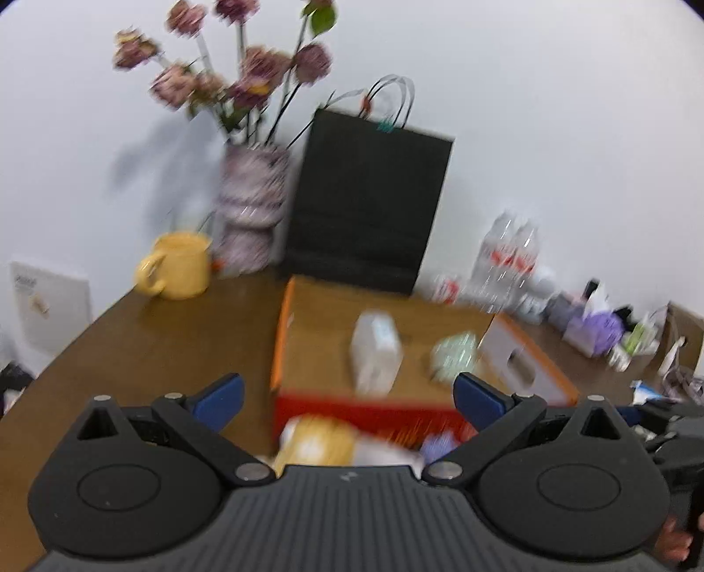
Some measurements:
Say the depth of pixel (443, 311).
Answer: 18.9 inches
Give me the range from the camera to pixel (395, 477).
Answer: 2.3 inches
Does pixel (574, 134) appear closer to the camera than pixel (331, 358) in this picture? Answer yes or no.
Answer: No
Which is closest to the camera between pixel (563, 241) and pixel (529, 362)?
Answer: Pixel (529, 362)
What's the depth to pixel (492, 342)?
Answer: 19.2 inches
